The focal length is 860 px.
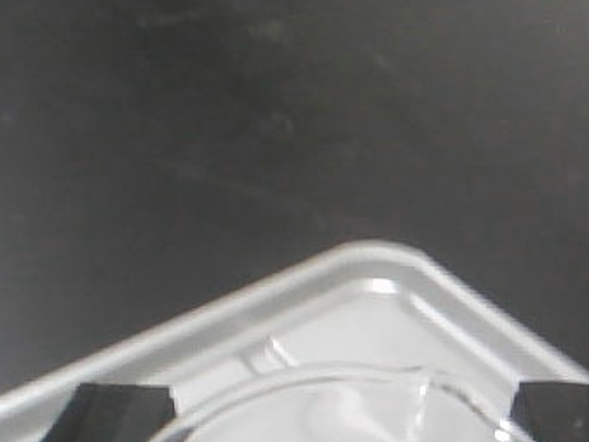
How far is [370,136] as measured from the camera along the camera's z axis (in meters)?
0.307

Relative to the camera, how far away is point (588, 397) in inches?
4.22

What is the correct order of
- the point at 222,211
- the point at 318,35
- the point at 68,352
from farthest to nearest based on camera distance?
the point at 318,35 → the point at 222,211 → the point at 68,352

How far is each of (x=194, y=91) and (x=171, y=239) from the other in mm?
96

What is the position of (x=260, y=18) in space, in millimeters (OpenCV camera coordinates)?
(-15, -93, 394)

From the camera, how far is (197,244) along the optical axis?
24.7 centimetres

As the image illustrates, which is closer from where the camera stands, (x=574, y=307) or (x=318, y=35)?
(x=574, y=307)

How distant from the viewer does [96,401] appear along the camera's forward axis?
0.110 meters

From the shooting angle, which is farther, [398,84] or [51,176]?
[398,84]

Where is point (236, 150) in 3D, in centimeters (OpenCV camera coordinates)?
(-2.0, -2.4, 29.4)

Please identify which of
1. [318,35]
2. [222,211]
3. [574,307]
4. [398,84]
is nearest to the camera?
[574,307]

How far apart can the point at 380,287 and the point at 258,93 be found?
0.428 ft

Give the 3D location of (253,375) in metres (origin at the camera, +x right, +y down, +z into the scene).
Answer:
(-0.009, 0.036, 0.204)

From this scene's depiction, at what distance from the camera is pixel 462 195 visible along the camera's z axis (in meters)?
0.277

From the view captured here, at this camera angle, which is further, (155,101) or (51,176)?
(155,101)

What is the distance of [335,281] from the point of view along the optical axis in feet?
0.750

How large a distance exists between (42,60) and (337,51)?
4.70 inches

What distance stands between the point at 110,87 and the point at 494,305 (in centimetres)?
17.3

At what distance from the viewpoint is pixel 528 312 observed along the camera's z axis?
0.228 metres

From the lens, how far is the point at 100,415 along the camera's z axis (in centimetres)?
10.7

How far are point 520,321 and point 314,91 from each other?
0.144 meters

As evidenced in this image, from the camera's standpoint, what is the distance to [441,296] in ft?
0.740

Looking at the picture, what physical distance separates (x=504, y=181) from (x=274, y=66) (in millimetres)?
114
